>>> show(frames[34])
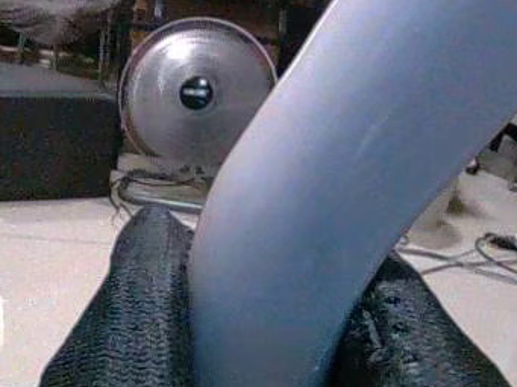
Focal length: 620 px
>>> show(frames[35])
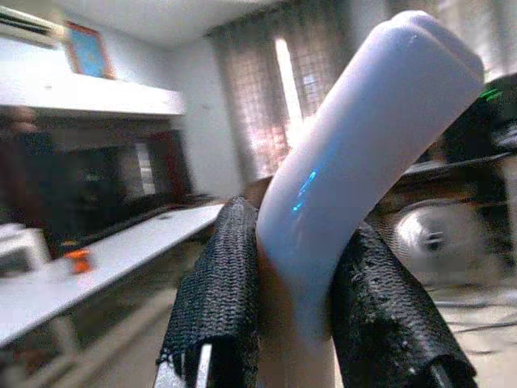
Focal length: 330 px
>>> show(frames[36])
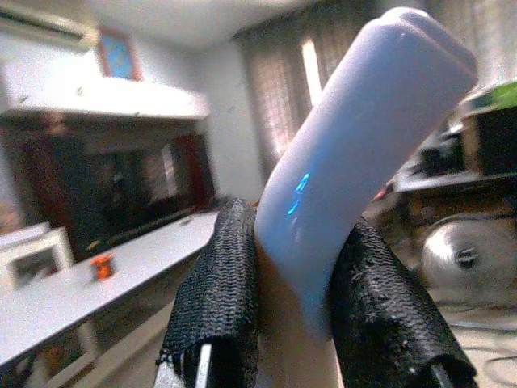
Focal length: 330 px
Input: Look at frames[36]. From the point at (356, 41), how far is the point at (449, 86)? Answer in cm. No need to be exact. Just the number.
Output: 2
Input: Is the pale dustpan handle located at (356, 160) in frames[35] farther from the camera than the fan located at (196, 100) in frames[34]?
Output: no
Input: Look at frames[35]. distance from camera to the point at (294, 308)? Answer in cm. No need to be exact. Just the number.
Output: 7
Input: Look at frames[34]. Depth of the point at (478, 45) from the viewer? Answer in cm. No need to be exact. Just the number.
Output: 6
